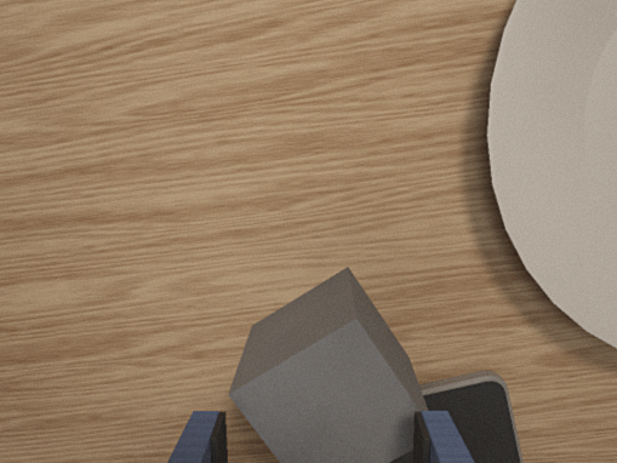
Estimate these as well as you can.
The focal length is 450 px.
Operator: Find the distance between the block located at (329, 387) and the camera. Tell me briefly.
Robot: 17.6 cm from the camera.
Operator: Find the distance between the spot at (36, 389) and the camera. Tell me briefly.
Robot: 24.9 cm from the camera.
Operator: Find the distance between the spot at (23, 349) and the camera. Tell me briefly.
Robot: 24.3 cm from the camera.
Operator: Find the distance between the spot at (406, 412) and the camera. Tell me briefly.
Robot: 17.7 cm from the camera.
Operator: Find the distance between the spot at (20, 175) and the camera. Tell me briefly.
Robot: 21.9 cm from the camera.
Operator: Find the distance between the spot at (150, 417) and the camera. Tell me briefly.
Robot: 25.1 cm from the camera.
